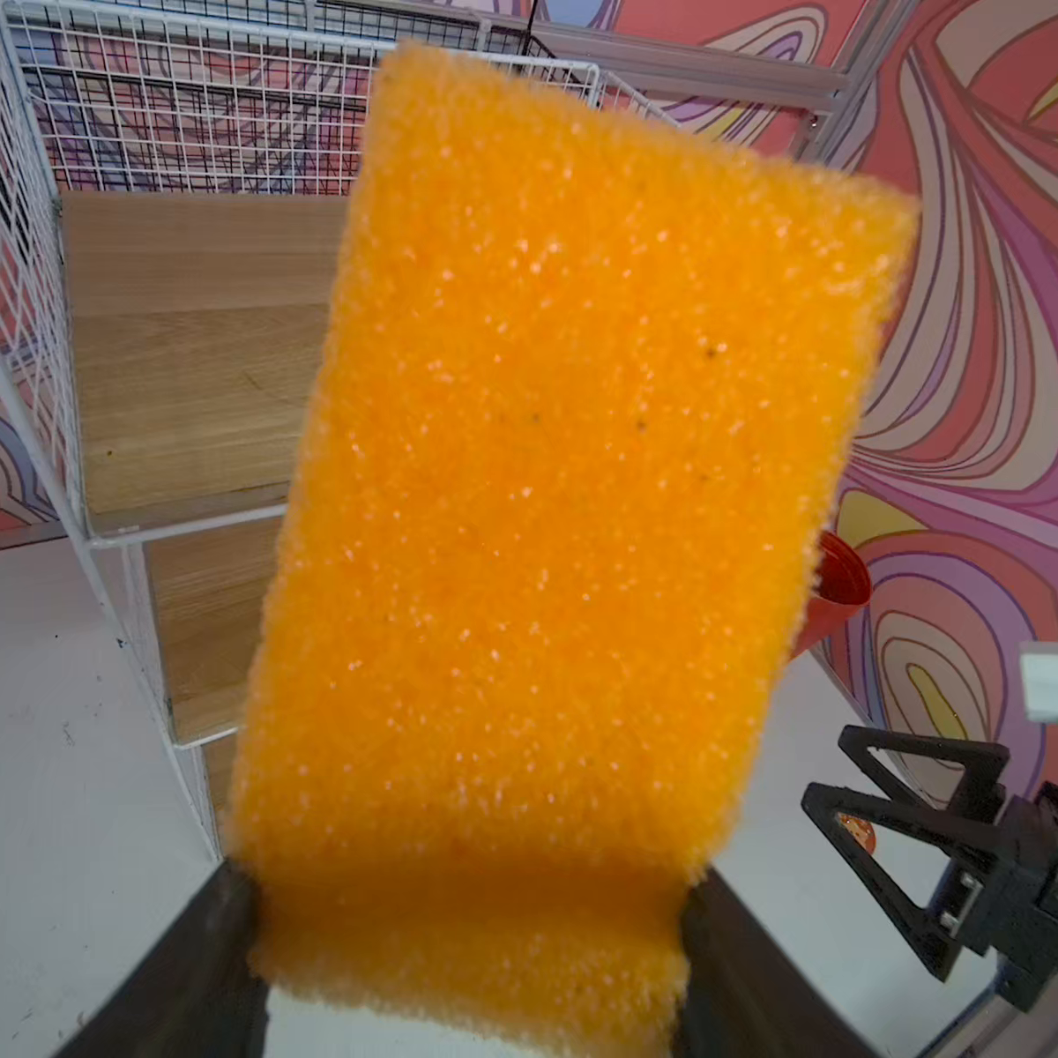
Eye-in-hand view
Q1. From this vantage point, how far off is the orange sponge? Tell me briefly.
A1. The camera is separated from the orange sponge by 0.069 meters.

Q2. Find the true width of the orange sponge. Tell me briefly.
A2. Side to side, the width of the orange sponge is about 0.064 meters.

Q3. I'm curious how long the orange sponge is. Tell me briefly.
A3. Lengthwise, the orange sponge comes in at around 0.107 meters.

